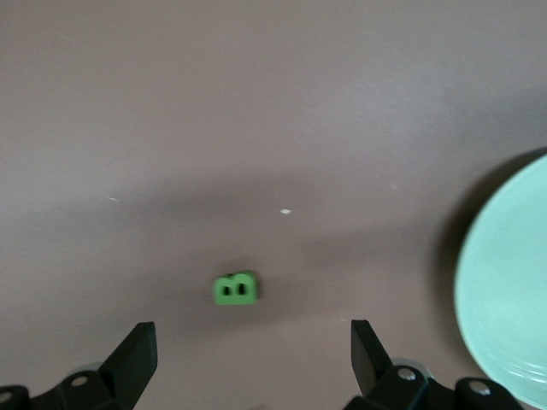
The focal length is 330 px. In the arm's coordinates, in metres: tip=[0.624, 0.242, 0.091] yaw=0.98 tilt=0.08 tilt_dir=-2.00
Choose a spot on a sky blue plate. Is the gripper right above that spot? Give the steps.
Sky blue plate: pixel (500, 298)
Going straight down, the gripper lands at: (269, 267)
Offset right in the picture ≈ 0.173 m
Offset up in the picture ≈ -0.021 m
Picture right, in the arm's axes = (cos(yaw), sin(yaw)) = (cos(0.98), sin(0.98)) = (0.557, 0.830)
Picture up, in the arm's axes = (-sin(yaw), cos(yaw)) = (-0.830, 0.557)
Move = offset right × picture right + offset up × picture up = 0.173 × (0.557, 0.830) + (-0.021) × (-0.830, 0.557) = (0.114, 0.132) m
New position = tip + move = (0.624, 0.242) + (0.114, 0.132) = (0.738, 0.374) m
Length of the move = √(0.114² + 0.132²) = 0.174 m
Lined up (within 0.02 m)? 0.174 ≥ 0.02, so no
